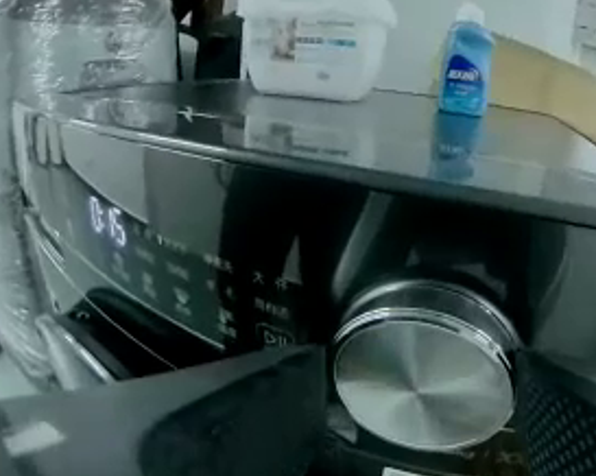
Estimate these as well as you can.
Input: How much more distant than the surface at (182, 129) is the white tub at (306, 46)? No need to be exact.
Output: 0.16 m
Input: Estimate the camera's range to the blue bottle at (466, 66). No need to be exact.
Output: 0.26 m
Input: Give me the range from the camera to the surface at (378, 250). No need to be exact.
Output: 0.10 m
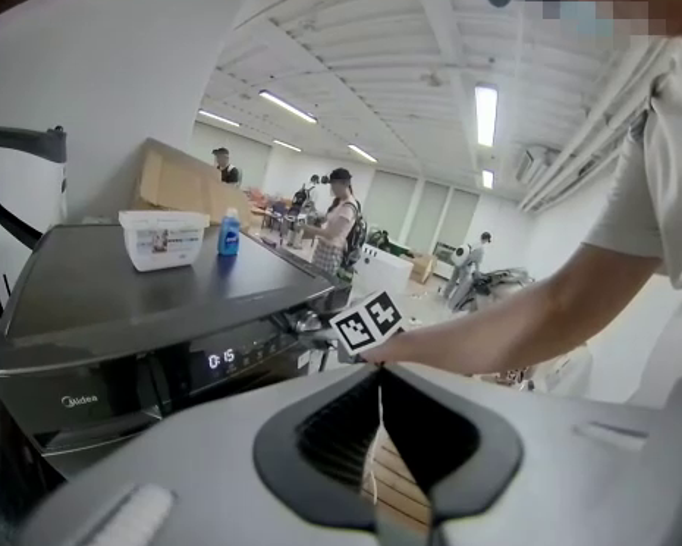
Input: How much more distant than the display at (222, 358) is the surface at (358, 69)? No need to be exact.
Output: 1.71 m
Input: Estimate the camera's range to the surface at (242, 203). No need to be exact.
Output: 1.11 m
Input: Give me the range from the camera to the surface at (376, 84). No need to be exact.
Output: 2.24 m
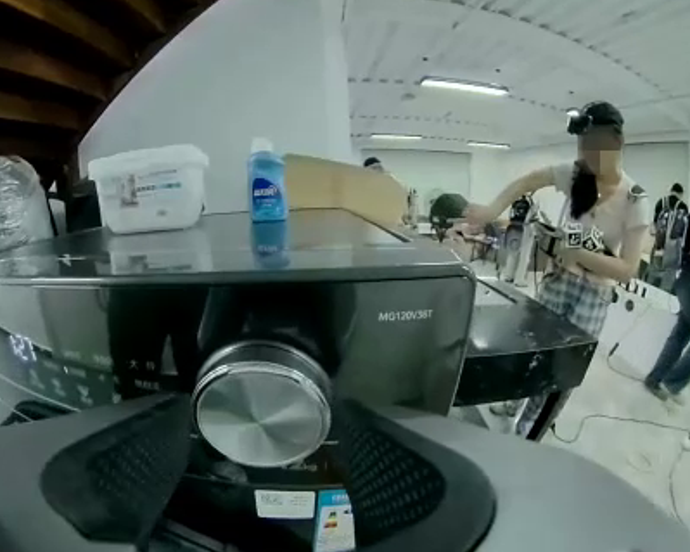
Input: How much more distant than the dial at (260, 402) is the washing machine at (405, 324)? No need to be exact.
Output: 0.02 m
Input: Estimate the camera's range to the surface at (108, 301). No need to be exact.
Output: 0.09 m
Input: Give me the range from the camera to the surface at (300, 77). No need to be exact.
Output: 1.29 m
